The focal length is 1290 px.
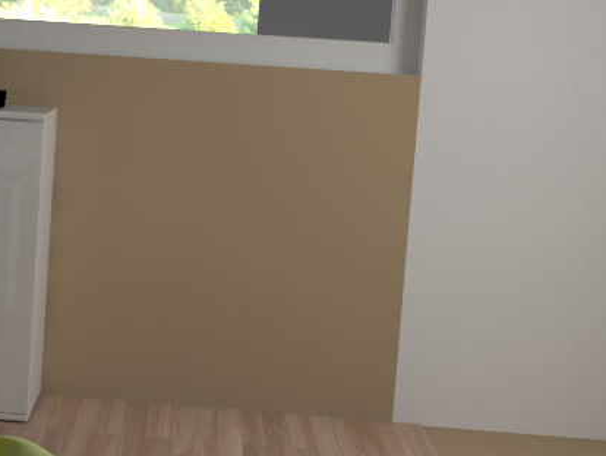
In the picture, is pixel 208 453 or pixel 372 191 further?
pixel 372 191

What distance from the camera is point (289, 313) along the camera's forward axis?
4911 mm

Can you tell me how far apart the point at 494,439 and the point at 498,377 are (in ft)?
0.75

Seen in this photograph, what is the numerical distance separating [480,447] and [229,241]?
1165 mm

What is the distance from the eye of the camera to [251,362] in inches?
194

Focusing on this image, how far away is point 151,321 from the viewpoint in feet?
16.0

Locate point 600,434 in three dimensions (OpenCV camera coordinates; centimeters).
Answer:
(110, 76, 507)

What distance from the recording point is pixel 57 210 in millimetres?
4783

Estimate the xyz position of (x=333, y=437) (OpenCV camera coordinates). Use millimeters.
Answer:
(100, 746, 4738)

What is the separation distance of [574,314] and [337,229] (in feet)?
3.06

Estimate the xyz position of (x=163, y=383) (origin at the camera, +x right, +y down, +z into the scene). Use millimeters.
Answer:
(-532, 588, 4916)

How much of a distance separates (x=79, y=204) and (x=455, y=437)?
5.34 feet

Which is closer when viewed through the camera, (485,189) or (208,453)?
(208,453)

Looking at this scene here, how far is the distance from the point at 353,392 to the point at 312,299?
15.1 inches

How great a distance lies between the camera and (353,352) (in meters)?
4.95

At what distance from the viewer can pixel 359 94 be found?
480 centimetres

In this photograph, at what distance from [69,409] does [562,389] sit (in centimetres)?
184

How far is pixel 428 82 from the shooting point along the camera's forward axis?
4.81 meters

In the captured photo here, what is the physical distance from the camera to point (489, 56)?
15.8 ft

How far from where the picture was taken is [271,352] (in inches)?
194
